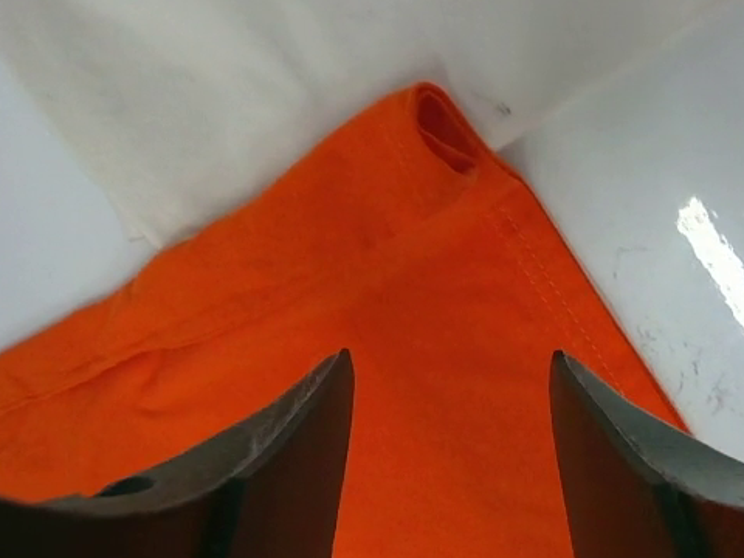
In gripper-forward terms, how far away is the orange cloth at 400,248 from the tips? around 2.9 in
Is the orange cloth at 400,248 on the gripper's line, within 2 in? yes
